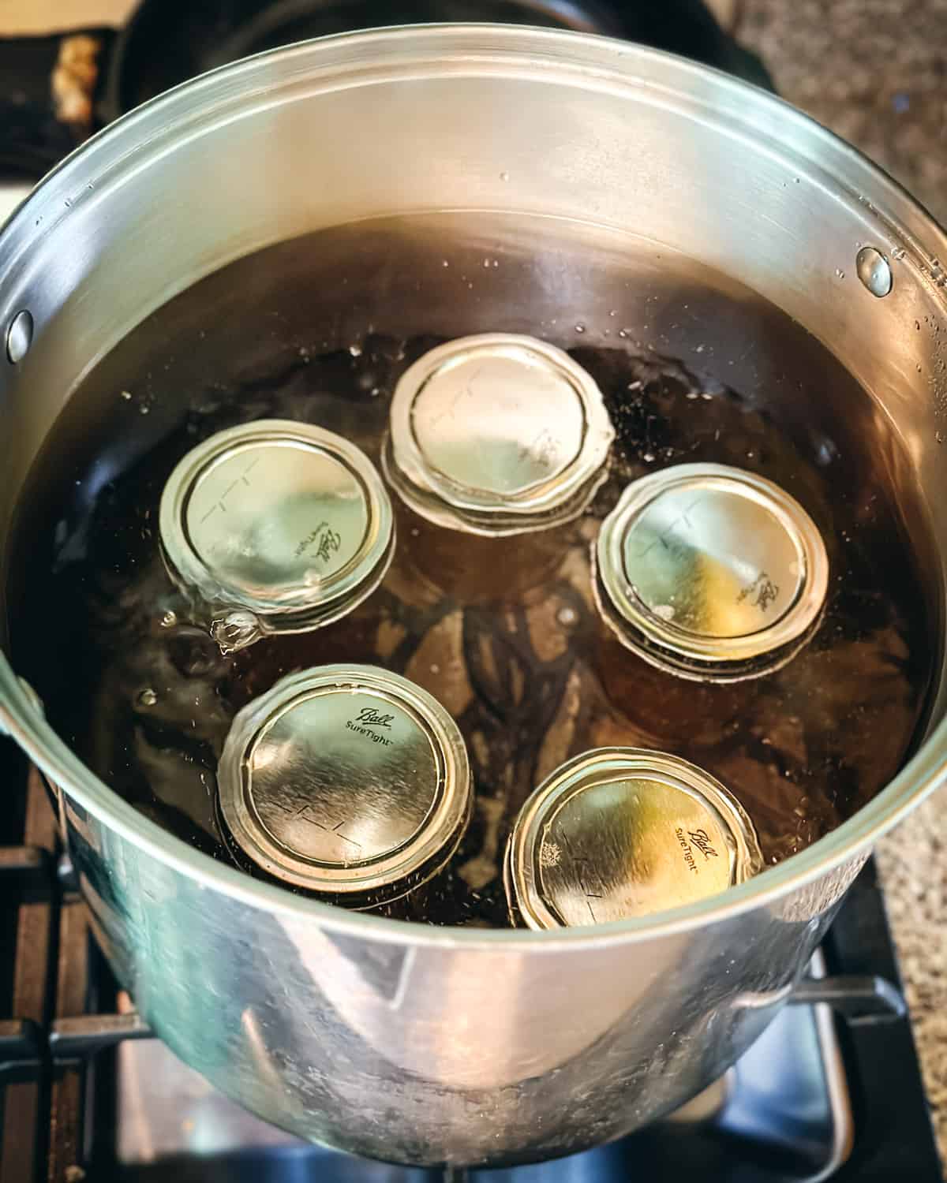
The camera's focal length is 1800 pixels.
The true length of the metal jar lid near (625, 840), not its pixel size, is 70mm.
The estimated depth of the metal jar lid near (625, 840) from the camera is 515mm.
